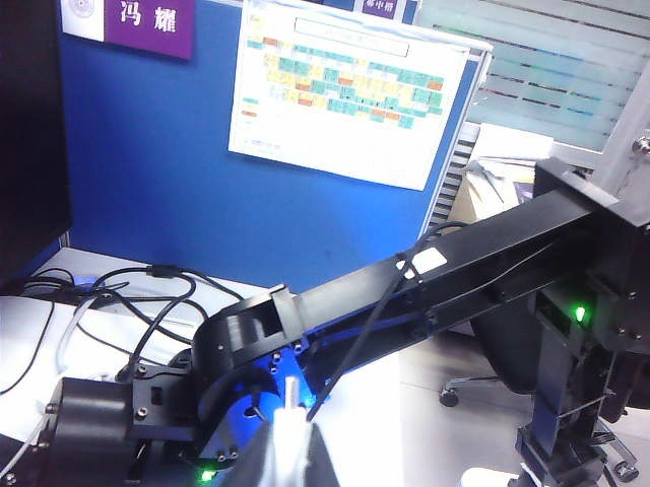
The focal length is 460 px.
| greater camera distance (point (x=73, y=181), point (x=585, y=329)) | point (x=73, y=181) |
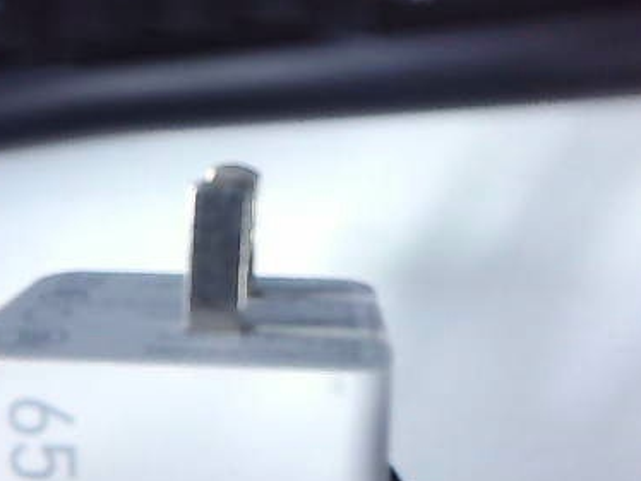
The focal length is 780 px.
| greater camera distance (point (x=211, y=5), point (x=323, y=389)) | point (x=211, y=5) |
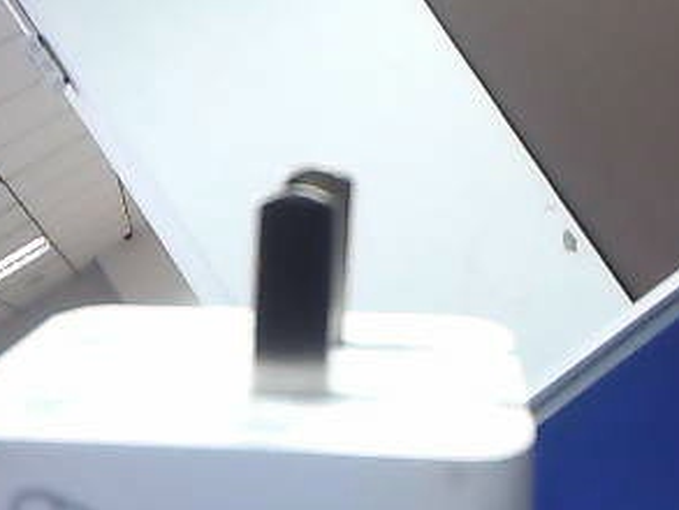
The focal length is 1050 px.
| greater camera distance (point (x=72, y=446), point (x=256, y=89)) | point (x=256, y=89) |
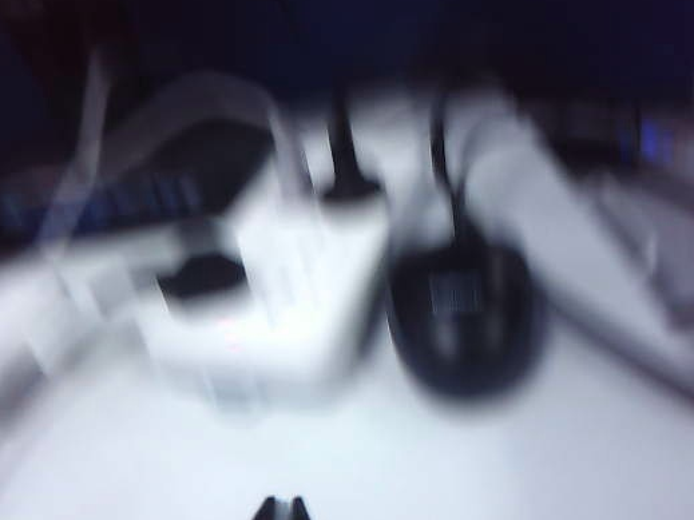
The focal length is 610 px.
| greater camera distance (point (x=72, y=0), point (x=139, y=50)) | point (x=139, y=50) |
